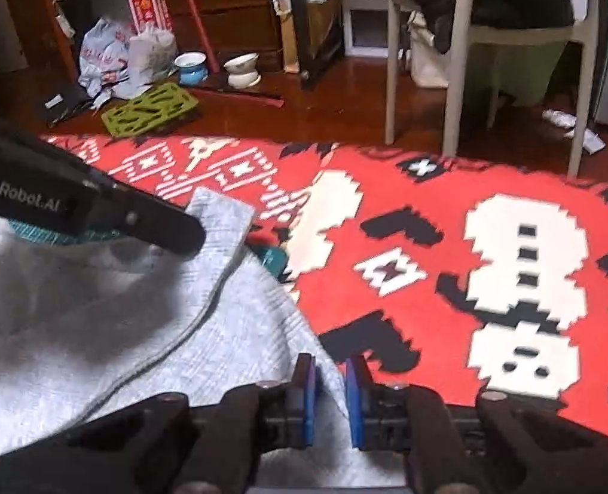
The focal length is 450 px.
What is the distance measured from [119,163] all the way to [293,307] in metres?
0.213

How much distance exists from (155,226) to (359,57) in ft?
5.373

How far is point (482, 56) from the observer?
1.071m

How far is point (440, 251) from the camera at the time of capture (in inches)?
8.38

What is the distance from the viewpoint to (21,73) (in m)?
2.348

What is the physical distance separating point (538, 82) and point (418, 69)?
0.410 metres

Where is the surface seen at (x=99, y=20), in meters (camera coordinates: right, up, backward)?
(-1.013, 1.112, -1.804)

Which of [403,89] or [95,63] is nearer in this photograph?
[403,89]

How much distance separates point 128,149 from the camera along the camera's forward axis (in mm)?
334

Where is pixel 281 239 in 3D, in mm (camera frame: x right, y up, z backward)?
(-12, 4, -233)

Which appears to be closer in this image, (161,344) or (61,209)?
(61,209)

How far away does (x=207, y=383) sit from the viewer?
16.3 cm

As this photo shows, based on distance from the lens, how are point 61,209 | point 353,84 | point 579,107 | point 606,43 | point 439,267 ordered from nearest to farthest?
point 61,209, point 439,267, point 579,107, point 606,43, point 353,84

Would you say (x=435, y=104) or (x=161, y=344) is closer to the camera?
(x=161, y=344)

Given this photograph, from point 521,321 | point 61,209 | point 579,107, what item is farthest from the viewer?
point 579,107

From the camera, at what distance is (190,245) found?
0.198m

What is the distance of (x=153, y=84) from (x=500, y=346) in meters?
1.852

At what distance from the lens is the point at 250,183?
0.277 metres

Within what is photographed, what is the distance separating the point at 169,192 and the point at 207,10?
1.503m

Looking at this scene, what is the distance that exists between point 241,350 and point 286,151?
0.534ft

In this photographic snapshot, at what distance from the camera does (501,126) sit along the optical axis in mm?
1178

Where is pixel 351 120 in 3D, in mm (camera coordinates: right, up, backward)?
(139, 382, -1295)

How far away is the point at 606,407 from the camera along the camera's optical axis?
0.457 feet
